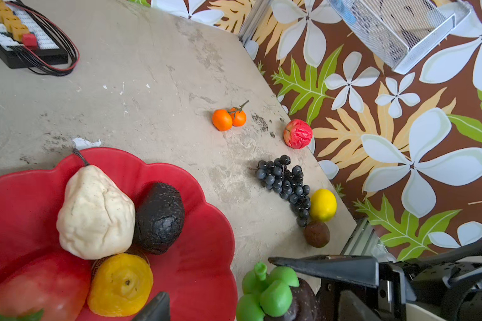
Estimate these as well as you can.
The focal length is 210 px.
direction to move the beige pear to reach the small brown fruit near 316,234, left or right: right
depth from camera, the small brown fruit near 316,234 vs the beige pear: farther
